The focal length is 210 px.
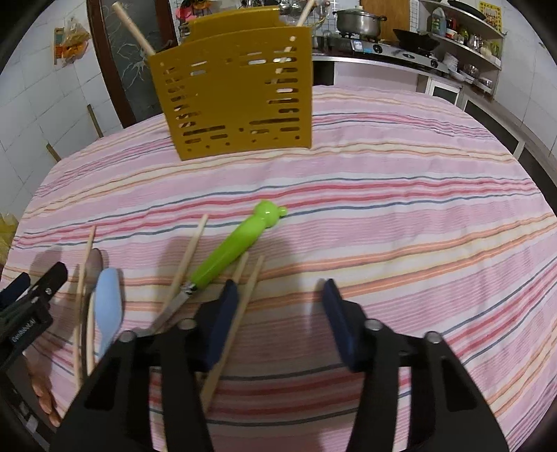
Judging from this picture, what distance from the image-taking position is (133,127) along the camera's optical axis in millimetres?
319

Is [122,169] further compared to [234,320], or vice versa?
[122,169]

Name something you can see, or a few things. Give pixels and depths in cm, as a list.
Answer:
- yellow holder (236, 104): 17.7 cm
- blue spoon (108, 299): 11.7 cm
- pink striped cloth (383, 215): 15.1 cm
- green-handled knife (229, 250): 13.3 cm

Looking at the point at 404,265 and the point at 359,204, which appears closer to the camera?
the point at 404,265

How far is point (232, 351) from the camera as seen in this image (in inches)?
4.09

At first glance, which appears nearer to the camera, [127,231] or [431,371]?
[431,371]

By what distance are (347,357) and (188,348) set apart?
59 millimetres

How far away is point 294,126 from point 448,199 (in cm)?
17.0

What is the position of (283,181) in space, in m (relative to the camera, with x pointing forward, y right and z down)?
(0.178, 0.004, -0.039)

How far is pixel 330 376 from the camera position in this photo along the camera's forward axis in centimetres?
9.2

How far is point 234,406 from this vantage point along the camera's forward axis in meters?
0.084

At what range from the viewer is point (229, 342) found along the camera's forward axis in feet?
0.351

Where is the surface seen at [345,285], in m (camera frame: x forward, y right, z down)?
(0.123, 0.040, 0.035)

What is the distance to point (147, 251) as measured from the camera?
0.148 meters

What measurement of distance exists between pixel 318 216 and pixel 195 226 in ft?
0.309

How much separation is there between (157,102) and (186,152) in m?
1.523

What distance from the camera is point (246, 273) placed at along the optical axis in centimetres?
13.3

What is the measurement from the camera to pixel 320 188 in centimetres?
17.1
